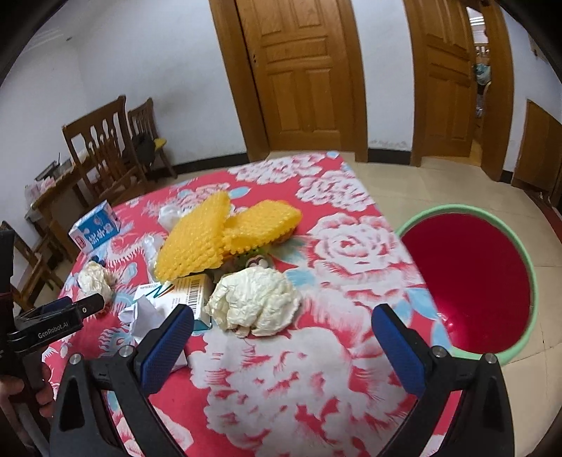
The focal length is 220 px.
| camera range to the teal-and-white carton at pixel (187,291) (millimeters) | 179 |
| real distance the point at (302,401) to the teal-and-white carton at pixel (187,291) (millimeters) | 133 |
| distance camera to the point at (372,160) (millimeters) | 1475 |
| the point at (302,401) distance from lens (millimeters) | 117 |
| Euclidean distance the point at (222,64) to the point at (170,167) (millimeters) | 1171 |
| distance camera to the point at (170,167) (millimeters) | 1916 |
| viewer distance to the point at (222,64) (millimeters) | 1165 |
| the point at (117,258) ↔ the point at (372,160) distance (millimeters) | 1685 |
